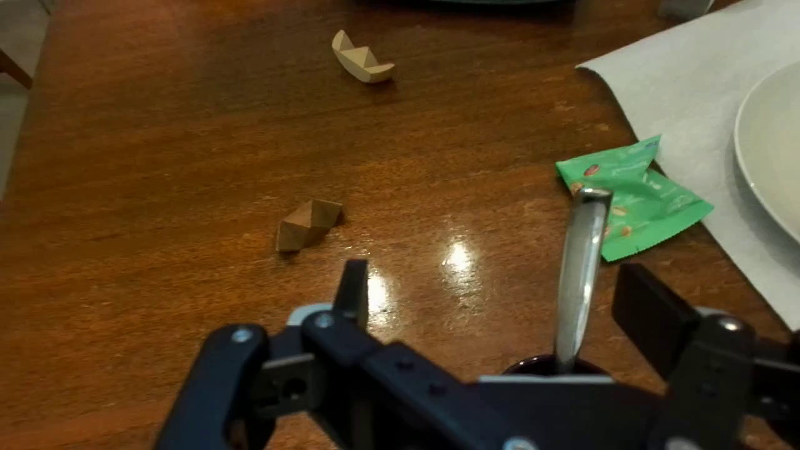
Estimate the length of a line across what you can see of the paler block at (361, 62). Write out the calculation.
True size ≈ 6.8 cm
Edge pixels: (331, 42), (387, 80)
Size in the image = √((387 - 331)² + (80 - 42)²) = 68 px
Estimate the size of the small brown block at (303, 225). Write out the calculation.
True size ≈ 5.9 cm
Edge pixels: (276, 247), (335, 202)
Size in the image = √((335 - 276)² + (247 - 202)²) = 74 px
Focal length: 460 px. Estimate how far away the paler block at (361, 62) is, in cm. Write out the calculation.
Depth = focal length · true size / size in the image = 460 · 6.8 / 68 = 46.0 cm
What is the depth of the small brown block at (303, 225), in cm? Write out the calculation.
Depth = focal length · true size / size in the image = 460 · 5.9 / 74 = 36.7 cm
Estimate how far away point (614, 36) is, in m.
0.45
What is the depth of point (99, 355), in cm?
35.5
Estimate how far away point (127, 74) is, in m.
0.49
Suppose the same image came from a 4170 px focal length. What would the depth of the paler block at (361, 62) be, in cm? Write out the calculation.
Depth = focal length · true size / size in the image = 4170 · 6.8 / 68 = 417.0 cm
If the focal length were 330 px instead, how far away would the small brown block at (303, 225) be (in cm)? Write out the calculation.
Depth = focal length · true size / size in the image = 330 · 5.9 / 74 = 26.3 cm
